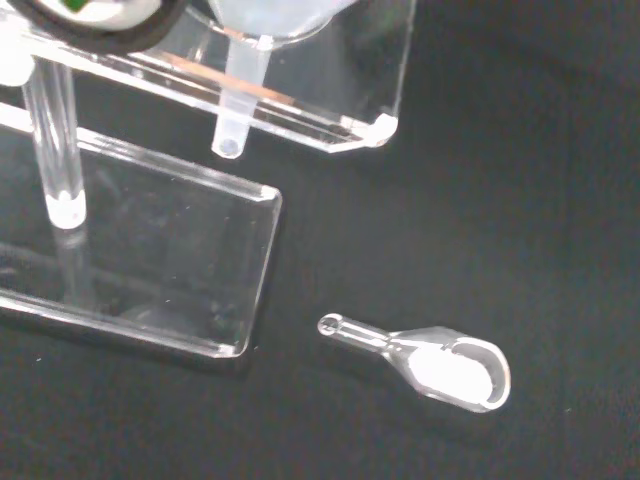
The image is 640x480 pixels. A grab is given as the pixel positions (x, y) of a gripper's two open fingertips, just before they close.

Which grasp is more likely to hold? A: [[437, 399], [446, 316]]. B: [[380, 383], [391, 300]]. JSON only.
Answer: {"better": "A", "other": "slips"}

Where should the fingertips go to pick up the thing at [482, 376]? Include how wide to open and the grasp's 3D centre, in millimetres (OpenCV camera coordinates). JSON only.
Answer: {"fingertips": [[440, 399], [454, 319]], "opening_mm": 46, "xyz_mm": [68, 64, 333]}

